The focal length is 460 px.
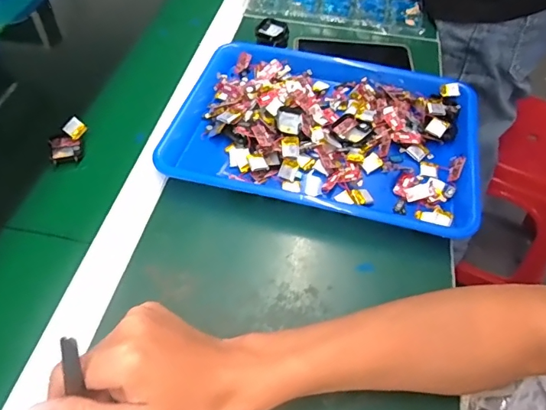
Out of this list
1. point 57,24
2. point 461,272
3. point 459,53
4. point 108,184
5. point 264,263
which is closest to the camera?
point 264,263

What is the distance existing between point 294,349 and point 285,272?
0.11m

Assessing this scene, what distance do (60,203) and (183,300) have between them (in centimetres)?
17.9

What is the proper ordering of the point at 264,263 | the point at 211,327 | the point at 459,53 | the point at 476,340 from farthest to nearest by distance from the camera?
the point at 459,53, the point at 264,263, the point at 211,327, the point at 476,340

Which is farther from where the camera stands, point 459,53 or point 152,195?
point 459,53

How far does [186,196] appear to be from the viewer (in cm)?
47.3

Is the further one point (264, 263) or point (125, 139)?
point (125, 139)

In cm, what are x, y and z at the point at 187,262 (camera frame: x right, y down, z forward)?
(-8.0, 5.4, 43.0)

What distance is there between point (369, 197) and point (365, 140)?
74 millimetres

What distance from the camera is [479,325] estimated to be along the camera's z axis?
1.086 ft

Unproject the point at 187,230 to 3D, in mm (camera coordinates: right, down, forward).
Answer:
(-84, 25, 451)

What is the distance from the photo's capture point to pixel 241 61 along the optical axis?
0.60 meters

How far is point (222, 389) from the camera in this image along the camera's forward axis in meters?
0.30

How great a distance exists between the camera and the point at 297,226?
17.96 inches

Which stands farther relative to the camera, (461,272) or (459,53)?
(461,272)

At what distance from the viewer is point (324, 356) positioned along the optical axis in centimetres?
31.5

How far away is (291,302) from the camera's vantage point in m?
0.40

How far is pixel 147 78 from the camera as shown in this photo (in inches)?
23.84

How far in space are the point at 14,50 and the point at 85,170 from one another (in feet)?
6.83

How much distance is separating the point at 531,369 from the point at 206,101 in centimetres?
42.3

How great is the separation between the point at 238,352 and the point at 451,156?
13.14 inches

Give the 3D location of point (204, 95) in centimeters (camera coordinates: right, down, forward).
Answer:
(-8.2, -13.2, 55.1)

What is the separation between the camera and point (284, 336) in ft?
1.09
